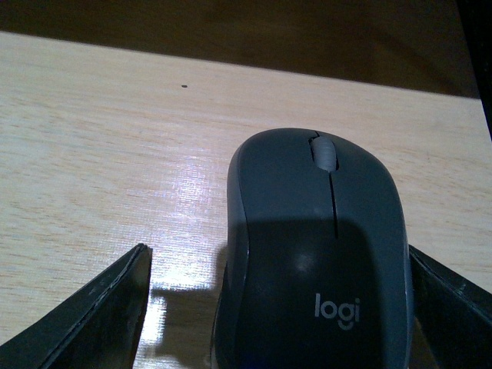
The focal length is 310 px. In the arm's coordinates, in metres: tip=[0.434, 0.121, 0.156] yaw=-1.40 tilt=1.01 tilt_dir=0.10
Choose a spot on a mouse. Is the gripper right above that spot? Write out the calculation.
Mouse: pixel (317, 292)
Where the gripper would land: (270, 256)
Error right in the image: about 0.007 m
Error up in the image: about -0.014 m
Image right, in the arm's axes = (cos(yaw), sin(yaw)) = (cos(-1.40), sin(-1.40)) = (0.170, -0.985)
Image up, in the arm's axes = (-sin(yaw), cos(yaw)) = (0.985, 0.170)
Move = error right * image right + error up * image up = 0.007 * (0.170, -0.985) + (-0.014) * (0.985, 0.170) = (-0.013, -0.009) m
Goal = tip + move = (0.434, 0.121) + (-0.013, -0.009) = (0.421, 0.112) m
Distance to move = sqrt((-0.013)^2 + (-0.009)^2) = 0.016 m
Lined up (within 0.02 m)? 0.016 < 0.02, so yes
